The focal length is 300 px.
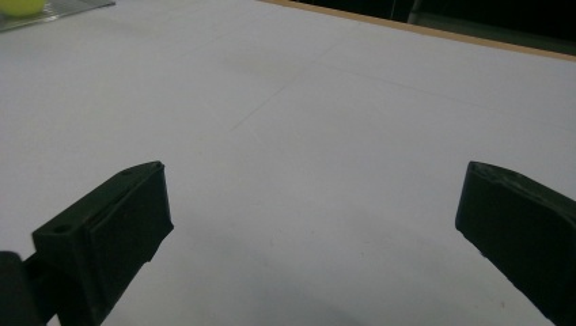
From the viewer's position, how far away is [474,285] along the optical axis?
133 mm

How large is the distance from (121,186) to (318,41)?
311 millimetres

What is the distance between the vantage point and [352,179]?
0.586 feet

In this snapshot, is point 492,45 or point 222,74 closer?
point 222,74

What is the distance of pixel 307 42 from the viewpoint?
1.092 feet

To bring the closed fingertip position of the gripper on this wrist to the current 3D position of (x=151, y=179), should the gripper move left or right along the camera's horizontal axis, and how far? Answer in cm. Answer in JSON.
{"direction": "left", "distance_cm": 4.5}

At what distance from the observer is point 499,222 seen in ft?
0.25

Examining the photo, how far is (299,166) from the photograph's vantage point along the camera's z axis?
18.5 centimetres

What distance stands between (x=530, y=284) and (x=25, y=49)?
0.42 meters

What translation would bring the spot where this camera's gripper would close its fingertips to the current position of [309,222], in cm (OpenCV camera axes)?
(0.2, 2.5, 4.3)

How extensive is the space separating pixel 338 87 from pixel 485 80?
0.15 m

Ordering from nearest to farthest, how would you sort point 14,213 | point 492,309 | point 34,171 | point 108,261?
point 108,261, point 492,309, point 14,213, point 34,171

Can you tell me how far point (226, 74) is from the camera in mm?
271

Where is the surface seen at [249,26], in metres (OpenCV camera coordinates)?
(-0.047, -0.169, 0.366)

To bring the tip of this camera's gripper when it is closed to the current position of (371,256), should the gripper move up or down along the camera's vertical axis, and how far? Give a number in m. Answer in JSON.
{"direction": "down", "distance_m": 0.038}

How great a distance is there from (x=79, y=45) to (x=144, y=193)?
0.32 meters

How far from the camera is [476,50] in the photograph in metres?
0.34

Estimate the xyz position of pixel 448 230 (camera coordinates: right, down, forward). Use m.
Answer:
(0.085, 0.036, 0.155)

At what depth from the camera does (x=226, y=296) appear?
0.410ft

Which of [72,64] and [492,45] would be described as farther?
[492,45]

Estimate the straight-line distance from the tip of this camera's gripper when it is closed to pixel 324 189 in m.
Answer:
0.06

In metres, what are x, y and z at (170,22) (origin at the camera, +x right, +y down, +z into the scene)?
(-0.146, -0.176, 0.367)

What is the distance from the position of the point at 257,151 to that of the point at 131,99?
121 millimetres

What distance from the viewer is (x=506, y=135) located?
218 millimetres

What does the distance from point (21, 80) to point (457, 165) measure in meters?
0.35

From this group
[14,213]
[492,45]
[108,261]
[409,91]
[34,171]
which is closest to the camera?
[108,261]

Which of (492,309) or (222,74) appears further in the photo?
(222,74)
